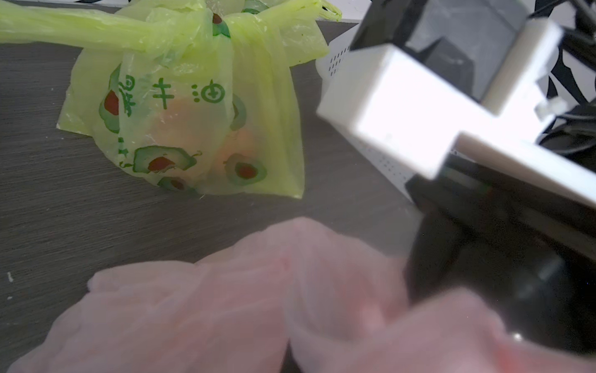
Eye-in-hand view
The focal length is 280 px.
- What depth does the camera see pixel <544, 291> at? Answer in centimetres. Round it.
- 8 cm.
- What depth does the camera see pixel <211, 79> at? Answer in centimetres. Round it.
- 21 cm.
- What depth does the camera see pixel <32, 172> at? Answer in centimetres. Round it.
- 32 cm.
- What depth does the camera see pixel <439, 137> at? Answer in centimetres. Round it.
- 6 cm.
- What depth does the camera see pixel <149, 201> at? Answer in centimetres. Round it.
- 35 cm.
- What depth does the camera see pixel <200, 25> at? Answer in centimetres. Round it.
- 20 cm.
